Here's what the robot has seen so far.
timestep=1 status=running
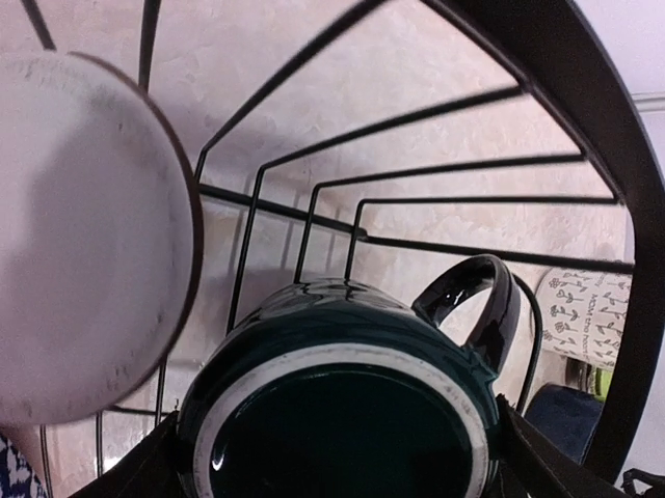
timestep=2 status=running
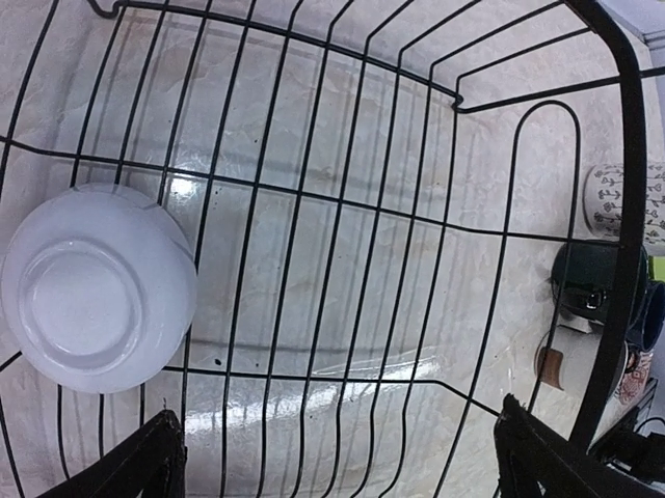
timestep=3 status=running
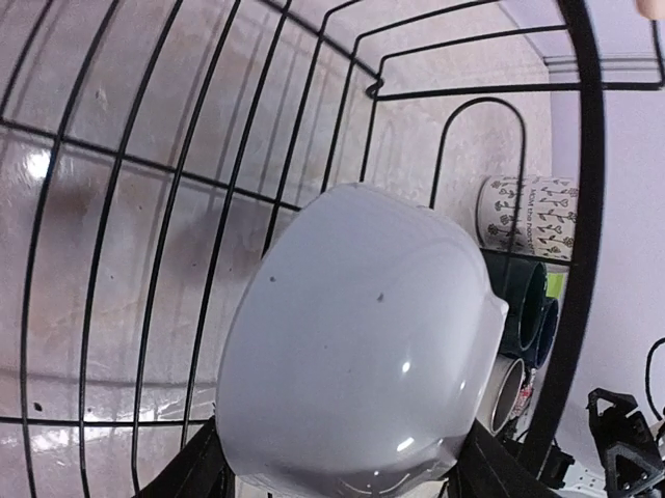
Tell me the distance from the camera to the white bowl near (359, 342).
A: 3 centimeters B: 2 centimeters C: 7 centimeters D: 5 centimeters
C: 7 centimeters

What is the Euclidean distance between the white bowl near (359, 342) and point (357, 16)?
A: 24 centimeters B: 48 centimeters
A: 24 centimeters

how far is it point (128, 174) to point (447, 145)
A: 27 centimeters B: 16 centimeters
A: 27 centimeters

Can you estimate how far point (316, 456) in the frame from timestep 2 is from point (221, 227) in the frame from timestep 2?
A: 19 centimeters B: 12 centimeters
A: 19 centimeters

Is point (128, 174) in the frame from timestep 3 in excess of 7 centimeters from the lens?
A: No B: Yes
B: Yes

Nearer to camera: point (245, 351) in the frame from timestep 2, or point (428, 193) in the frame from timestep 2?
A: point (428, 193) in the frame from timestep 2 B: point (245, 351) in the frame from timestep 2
B: point (245, 351) in the frame from timestep 2

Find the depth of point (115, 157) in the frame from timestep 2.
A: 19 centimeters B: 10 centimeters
A: 19 centimeters

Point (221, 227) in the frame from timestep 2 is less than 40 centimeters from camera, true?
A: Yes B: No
A: Yes

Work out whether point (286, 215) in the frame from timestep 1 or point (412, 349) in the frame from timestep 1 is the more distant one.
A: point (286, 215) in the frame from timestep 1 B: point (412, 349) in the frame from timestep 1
A: point (286, 215) in the frame from timestep 1

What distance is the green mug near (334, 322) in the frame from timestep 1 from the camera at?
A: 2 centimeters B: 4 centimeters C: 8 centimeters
C: 8 centimeters

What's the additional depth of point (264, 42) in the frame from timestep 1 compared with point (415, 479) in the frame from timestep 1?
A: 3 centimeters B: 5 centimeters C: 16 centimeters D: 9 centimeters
D: 9 centimeters

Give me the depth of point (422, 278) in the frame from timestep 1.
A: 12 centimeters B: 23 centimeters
B: 23 centimeters

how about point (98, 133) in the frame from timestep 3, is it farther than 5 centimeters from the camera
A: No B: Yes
B: Yes

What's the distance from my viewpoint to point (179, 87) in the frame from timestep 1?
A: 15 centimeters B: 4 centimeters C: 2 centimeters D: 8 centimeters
A: 15 centimeters

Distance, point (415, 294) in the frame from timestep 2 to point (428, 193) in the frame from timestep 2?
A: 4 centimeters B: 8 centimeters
B: 8 centimeters

